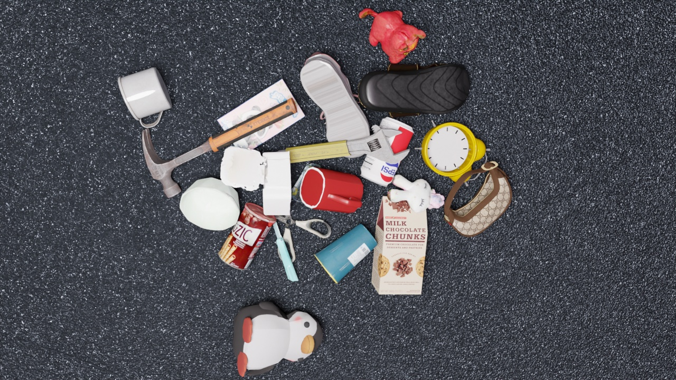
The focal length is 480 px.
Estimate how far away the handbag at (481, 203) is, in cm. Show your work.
Edge pixels: (449, 224), (506, 174)
True span ≈ 16.4 cm
Apparent span = √((506 - 449)² + (224 - 174)²) = 76 px
Distance from the camera = focal length · true span / apparent span = 480 · 16.4 / 76 = 103.6 cm
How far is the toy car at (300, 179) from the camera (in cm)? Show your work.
Edge pixels: (316, 163), (292, 198)
True span ≈ 8.8 cm
Apparent span = √((316 - 292)² + (198 - 163)²) = 42 px
Distance from the camera = focal length · true span / apparent span = 480 · 8.8 / 42 = 100.6 cm
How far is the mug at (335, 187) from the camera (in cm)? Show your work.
Edge pixels: (300, 186), (362, 195)
True span ≈ 12.6 cm
Apparent span = √((362 - 300)² + (195 - 186)²) = 63 px
Distance from the camera = focal length · true span / apparent span = 480 · 12.6 / 63 = 96.0 cm
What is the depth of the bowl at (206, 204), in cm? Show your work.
Edge pixels: (179, 204), (239, 204)
True span ≈ 12.0 cm
Apparent span = 239 - 179 = 60 px
Distance from the camera = focal length · true span / apparent span = 480 · 12.0 / 60 = 96.0 cm
